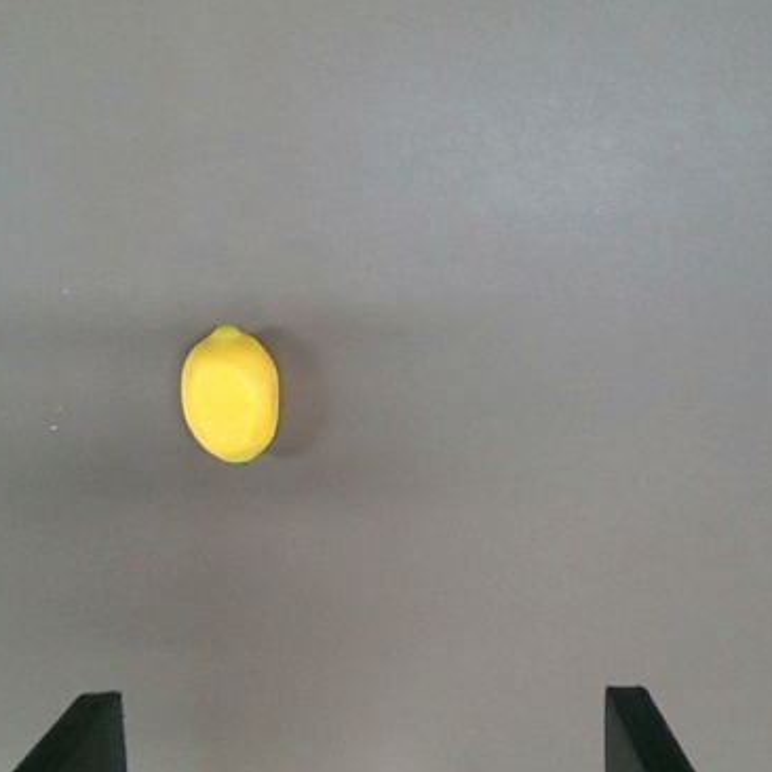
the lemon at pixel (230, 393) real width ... 65 millimeters
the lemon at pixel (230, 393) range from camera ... 521 millimeters
